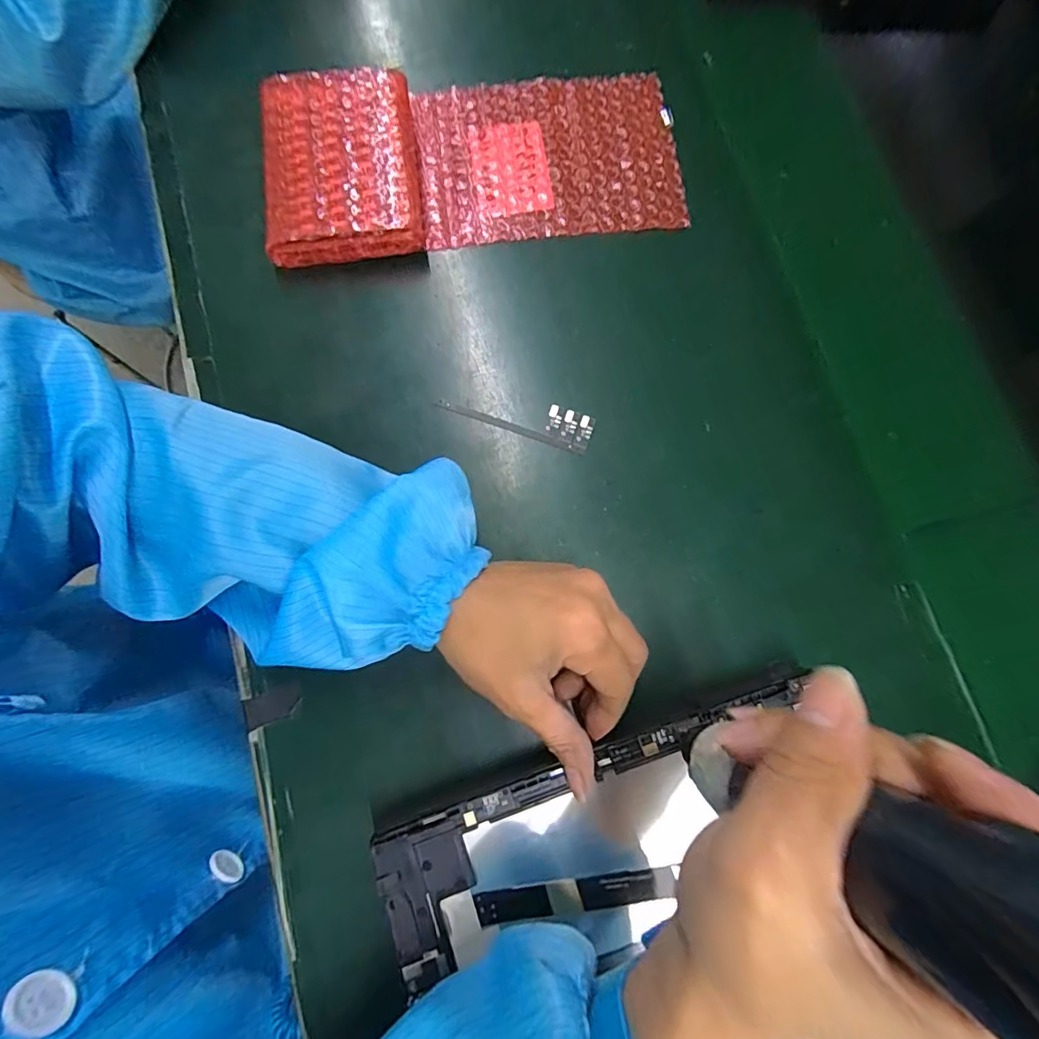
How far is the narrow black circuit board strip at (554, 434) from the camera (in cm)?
30.1
